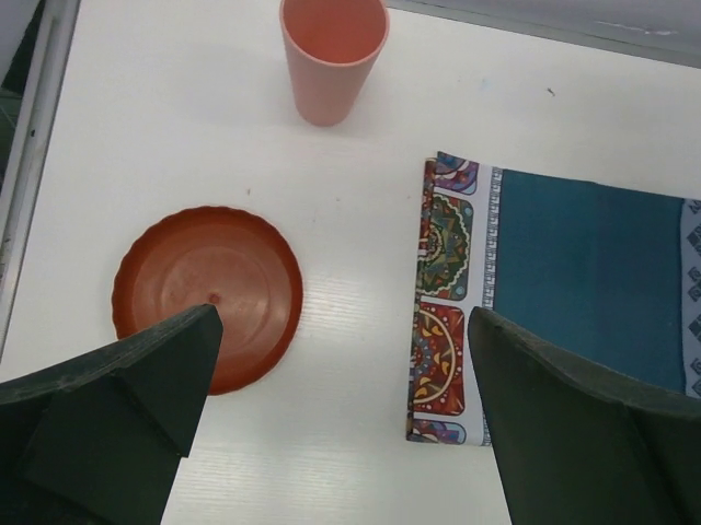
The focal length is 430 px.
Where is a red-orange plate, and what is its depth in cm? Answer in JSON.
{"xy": [222, 257], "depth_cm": 41.4}
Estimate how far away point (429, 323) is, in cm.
43.0
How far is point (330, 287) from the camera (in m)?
0.43
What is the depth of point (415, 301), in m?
0.44
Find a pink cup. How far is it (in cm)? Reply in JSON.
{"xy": [334, 37], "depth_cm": 38.7}
